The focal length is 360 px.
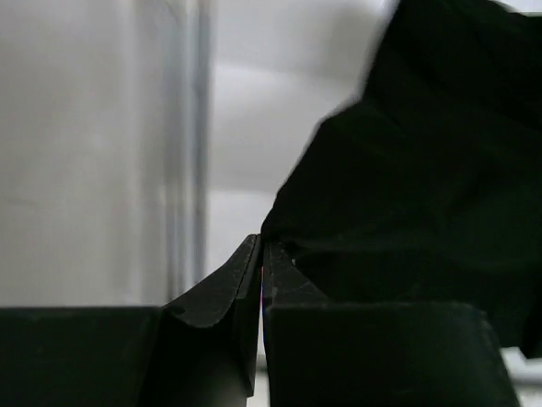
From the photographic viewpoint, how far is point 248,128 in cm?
31.7

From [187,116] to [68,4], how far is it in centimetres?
12.6

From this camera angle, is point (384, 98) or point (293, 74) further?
point (293, 74)

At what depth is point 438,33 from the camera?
230 mm

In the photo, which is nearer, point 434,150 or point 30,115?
point 434,150

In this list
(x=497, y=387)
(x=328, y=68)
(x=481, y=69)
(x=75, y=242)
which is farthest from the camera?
(x=75, y=242)

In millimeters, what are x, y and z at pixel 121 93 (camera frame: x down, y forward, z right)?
(-96, 314, -130)

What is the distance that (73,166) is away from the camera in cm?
33.5

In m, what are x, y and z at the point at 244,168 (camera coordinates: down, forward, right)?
(-0.031, 0.329, -0.024)

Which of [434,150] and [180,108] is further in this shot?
[180,108]

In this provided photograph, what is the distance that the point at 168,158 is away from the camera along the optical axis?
34.0 cm

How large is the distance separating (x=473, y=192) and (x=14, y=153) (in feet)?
1.280

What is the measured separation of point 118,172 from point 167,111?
74 mm

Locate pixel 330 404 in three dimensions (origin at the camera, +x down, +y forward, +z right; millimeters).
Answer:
(16, 28, 5)

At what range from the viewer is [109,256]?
367 mm

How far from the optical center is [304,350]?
30 millimetres

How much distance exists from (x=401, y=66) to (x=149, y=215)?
25.8 cm

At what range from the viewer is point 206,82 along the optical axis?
310 mm

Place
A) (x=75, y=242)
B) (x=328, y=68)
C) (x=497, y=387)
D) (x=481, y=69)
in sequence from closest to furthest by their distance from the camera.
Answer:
(x=497, y=387)
(x=481, y=69)
(x=328, y=68)
(x=75, y=242)

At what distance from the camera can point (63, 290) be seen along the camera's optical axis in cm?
38.2

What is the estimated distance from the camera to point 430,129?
9.35 inches

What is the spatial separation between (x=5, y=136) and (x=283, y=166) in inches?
10.07

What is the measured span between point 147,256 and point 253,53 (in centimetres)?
22.2
